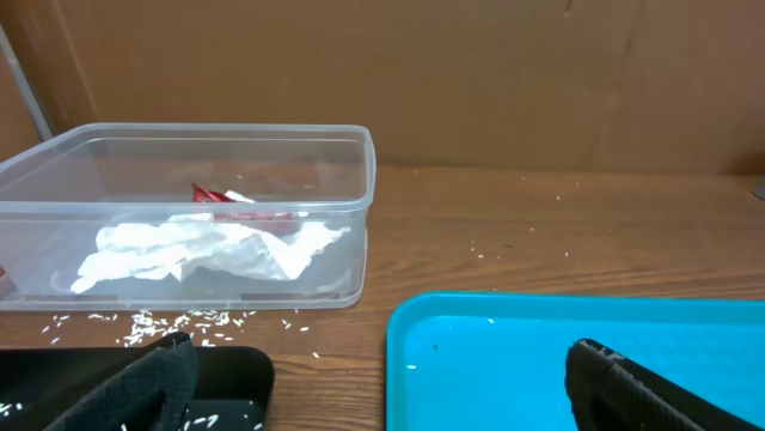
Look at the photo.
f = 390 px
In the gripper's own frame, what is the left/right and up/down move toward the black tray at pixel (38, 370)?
left: 21.7 cm, down: 12.0 cm

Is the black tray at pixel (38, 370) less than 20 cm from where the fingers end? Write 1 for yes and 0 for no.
0

